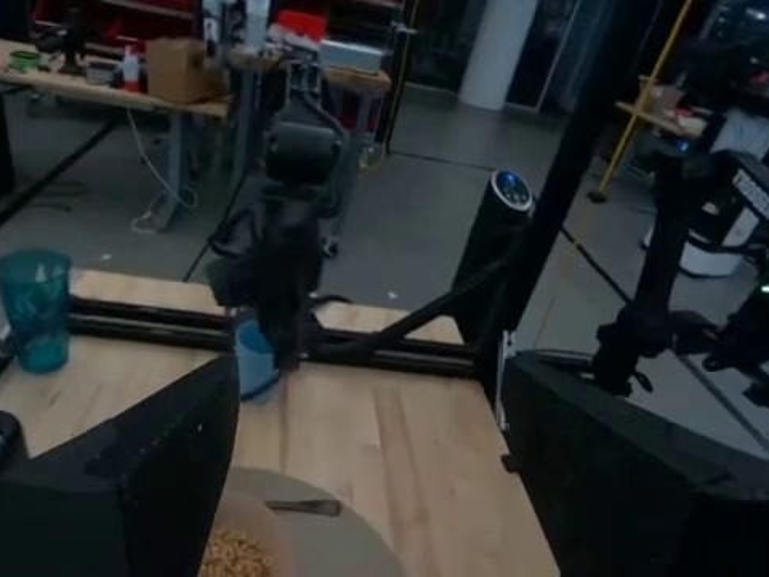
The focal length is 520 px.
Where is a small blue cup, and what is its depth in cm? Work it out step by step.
Pixel: (257, 371)
Opposite edges: (253, 320), (261, 403)
Apparent size = √((261 - 253)² + (403 - 320)²) = 83 px
Physical size ≈ 12.2 cm
Depth = focal length · physical size / apparent size = 520 · 12.2 / 83 = 76.4 cm
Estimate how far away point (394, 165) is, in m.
4.597
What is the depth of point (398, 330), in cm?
83.1
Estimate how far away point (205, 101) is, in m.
2.583
